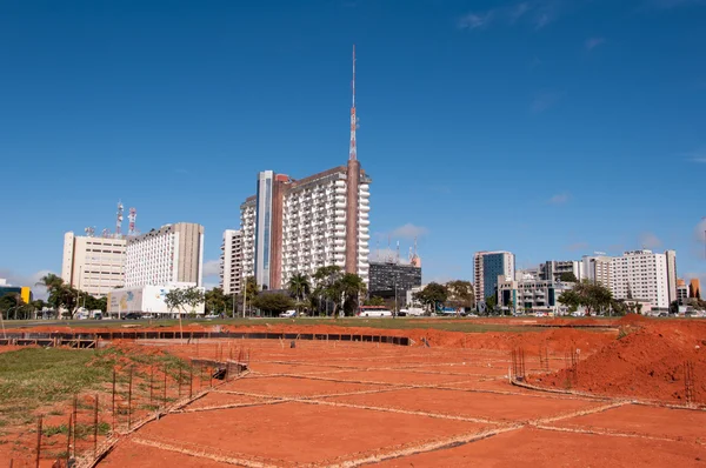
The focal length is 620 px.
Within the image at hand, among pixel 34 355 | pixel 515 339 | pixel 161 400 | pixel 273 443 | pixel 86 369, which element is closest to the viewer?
pixel 273 443

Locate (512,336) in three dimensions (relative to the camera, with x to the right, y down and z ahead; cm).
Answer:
(1274, 823, 4934)

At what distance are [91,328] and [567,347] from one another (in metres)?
54.3

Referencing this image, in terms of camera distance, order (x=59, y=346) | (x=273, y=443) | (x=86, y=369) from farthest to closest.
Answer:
(x=59, y=346)
(x=86, y=369)
(x=273, y=443)

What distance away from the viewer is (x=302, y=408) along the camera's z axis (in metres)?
18.4

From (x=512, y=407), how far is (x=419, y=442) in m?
6.17

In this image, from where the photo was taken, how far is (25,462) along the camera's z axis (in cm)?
1101

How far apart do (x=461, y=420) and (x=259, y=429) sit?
5.25m

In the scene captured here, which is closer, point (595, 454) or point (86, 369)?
point (595, 454)

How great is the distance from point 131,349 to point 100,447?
753 inches

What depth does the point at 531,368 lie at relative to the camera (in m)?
31.5

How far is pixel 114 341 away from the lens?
139 ft

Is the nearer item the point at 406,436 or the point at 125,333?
the point at 406,436

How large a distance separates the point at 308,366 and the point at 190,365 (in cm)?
681

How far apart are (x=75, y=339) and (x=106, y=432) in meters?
32.9

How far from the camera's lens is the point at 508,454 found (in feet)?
40.9

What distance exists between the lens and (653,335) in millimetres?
25094

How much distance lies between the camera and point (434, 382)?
82.2 ft

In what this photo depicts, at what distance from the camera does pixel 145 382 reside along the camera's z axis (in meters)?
21.8

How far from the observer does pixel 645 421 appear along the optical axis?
16.3 metres

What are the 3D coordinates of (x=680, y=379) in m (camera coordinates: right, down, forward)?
(11.08, 4.91, 20.88)

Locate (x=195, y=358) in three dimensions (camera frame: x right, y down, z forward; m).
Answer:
(-8.34, 6.59, 32.78)

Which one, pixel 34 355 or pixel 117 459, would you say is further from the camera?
pixel 34 355
